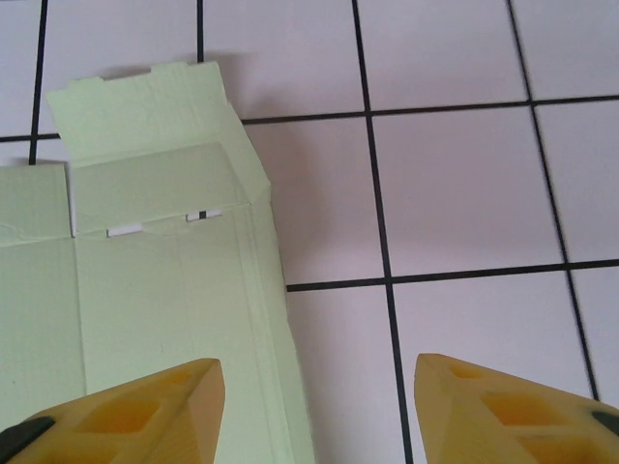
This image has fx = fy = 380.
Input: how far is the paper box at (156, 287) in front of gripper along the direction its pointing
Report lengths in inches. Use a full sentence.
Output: Measured along the approach axis, the fingertips are short of the paper box by 4.1 inches.
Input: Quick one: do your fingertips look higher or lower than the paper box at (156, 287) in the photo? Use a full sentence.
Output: In the photo, the fingertips appear lower than the paper box at (156, 287).
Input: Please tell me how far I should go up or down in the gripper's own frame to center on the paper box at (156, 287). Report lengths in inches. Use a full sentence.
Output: The up/down move of the end effector in its own frame that lines it up with the paper box at (156, 287) is 1.8 inches down.
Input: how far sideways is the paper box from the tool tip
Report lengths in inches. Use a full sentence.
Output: Measured left/right from the fingertips, the paper box sits 3.4 inches to the left.
